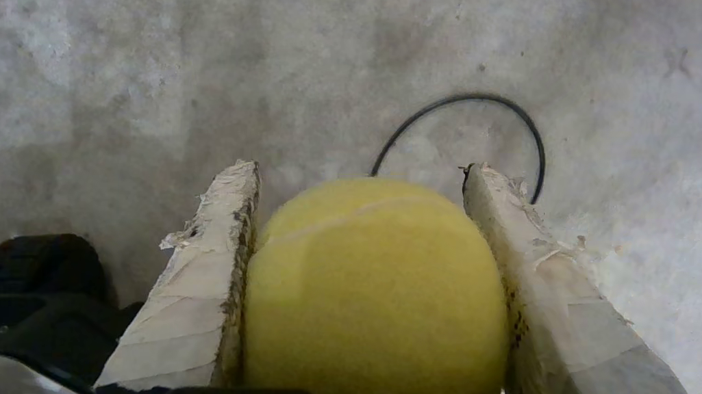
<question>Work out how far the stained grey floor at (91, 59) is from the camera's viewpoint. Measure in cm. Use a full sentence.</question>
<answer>In this image, the depth of the stained grey floor at (91, 59) is roughly 44.4 centimetres.</answer>
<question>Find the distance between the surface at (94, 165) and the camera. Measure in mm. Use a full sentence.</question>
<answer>Seen from the camera, the surface at (94, 165) lies at a depth of 475 millimetres.</answer>
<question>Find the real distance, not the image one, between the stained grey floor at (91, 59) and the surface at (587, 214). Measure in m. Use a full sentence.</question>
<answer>The stained grey floor at (91, 59) and the surface at (587, 214) sit about 0.561 metres from each other.</answer>
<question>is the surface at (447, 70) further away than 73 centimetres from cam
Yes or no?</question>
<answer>No</answer>
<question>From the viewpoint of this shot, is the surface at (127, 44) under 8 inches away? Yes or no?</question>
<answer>No</answer>
